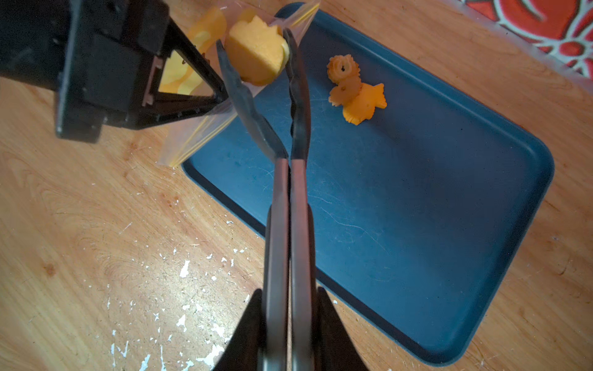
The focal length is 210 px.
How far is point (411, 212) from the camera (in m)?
0.25
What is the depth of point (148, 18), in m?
0.10
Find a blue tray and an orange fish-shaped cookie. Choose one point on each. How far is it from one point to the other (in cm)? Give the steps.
Blue tray: at (429, 183), depth ≈ 25.0 cm
Orange fish-shaped cookie: at (359, 108), depth ≈ 24.7 cm
Gap in the image plane ≈ 11.9 cm
Depth gap = 25.0 − 24.7 = 0.3 cm
Straight-line distance = √(gap in the image plane² + depth gap²) = √(11.9² + 0.3²) = 11.9 cm
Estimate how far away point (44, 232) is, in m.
0.27
